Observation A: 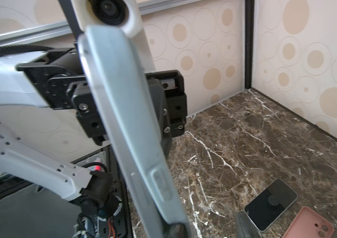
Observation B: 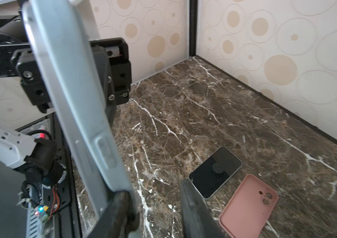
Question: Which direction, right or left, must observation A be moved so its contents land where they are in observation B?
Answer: left

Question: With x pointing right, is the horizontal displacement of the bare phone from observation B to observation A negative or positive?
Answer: positive

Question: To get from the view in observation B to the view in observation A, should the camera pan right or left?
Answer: left

